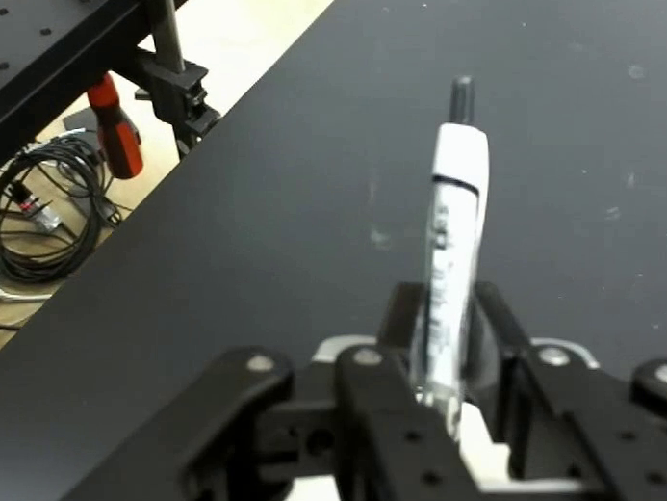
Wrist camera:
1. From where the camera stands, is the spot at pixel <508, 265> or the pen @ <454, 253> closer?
The pen @ <454, 253>.
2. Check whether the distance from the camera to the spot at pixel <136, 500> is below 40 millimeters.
No.
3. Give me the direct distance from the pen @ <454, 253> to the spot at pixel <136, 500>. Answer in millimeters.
91 millimeters.
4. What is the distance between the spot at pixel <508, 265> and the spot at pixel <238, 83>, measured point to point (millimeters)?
1157 millimeters.
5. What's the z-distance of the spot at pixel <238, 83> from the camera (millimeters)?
1432 millimeters.
